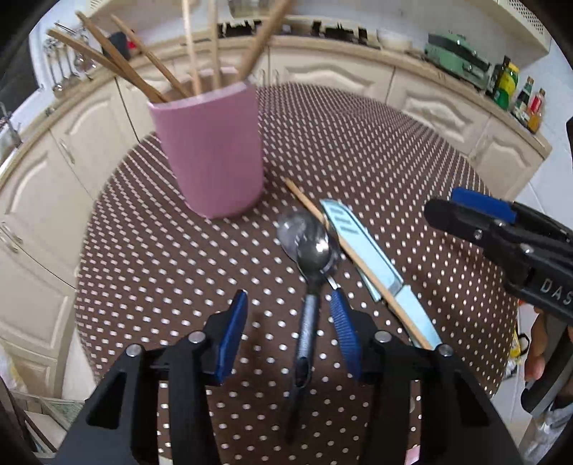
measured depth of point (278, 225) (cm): 18.1
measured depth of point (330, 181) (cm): 21.6
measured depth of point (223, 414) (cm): 10.8
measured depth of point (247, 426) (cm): 10.4
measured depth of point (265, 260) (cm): 16.9
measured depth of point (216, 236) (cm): 17.9
